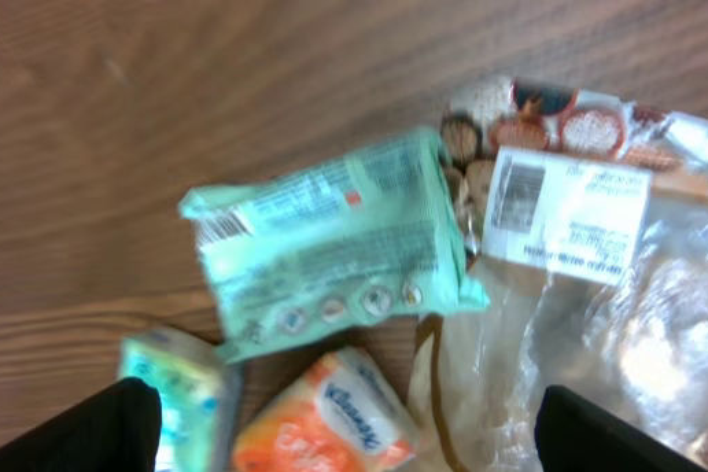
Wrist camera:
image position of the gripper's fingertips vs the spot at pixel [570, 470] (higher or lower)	higher
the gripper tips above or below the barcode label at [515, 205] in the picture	below
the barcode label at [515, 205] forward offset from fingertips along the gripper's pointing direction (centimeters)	7.7
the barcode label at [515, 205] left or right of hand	right
